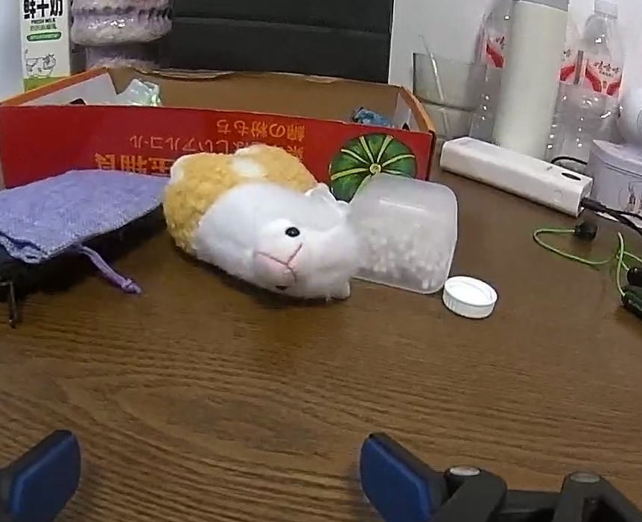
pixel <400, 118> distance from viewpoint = 53.7 cm.
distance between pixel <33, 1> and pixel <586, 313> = 72.7 cm.
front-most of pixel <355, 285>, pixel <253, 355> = Pixel <253, 355>.
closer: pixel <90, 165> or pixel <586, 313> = Pixel <586, 313>.
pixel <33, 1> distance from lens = 61.6 cm.
